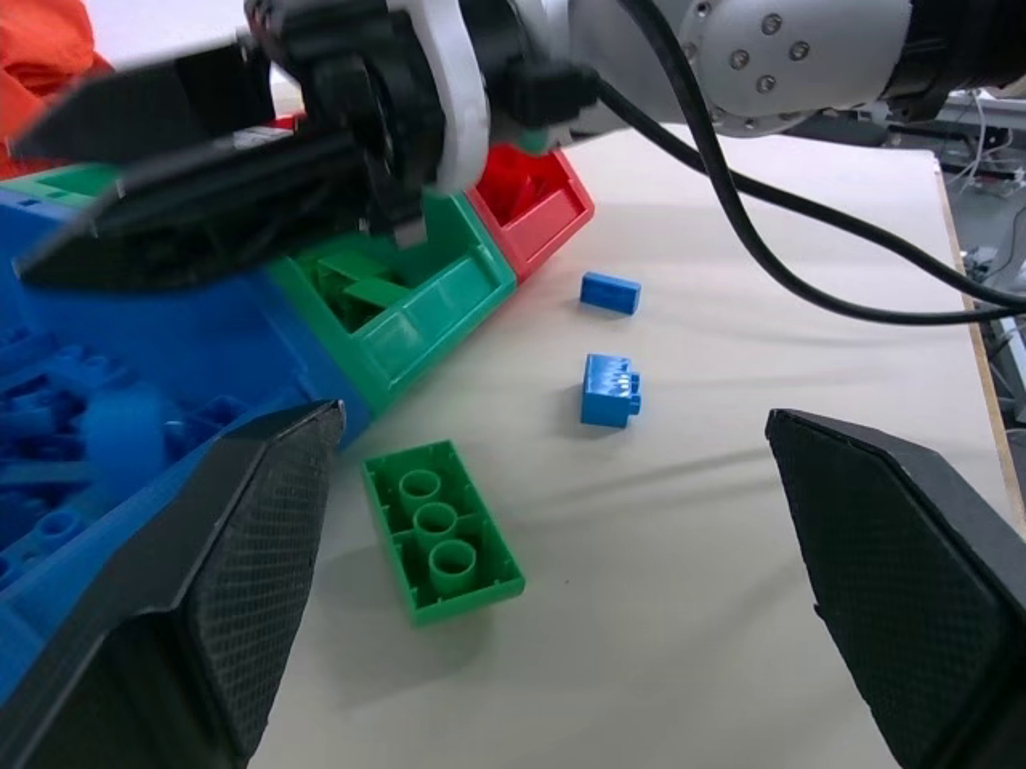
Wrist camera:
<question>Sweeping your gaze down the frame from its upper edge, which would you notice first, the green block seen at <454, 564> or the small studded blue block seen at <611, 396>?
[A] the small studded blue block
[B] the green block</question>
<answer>[A]</answer>
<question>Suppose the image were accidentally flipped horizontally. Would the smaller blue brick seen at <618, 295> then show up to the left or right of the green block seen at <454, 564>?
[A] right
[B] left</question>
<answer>[B]</answer>
